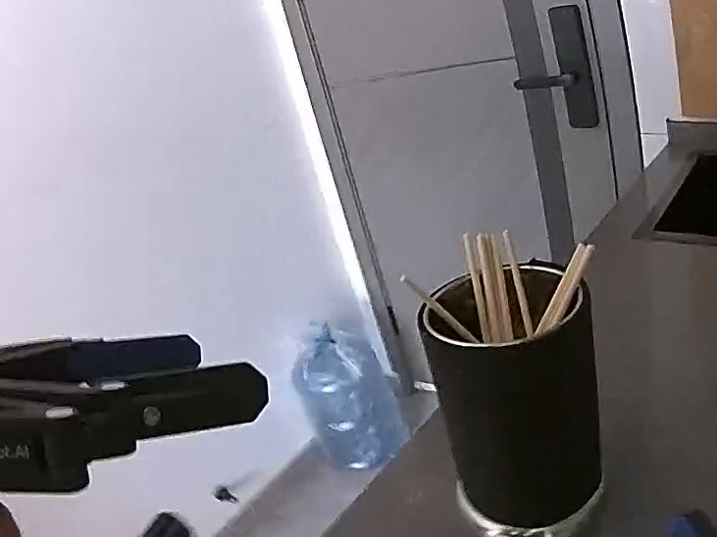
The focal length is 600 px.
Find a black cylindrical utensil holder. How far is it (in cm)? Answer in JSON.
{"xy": [521, 407], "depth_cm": 34.9}
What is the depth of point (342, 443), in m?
1.804
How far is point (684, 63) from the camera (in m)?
1.009
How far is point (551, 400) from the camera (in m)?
0.351
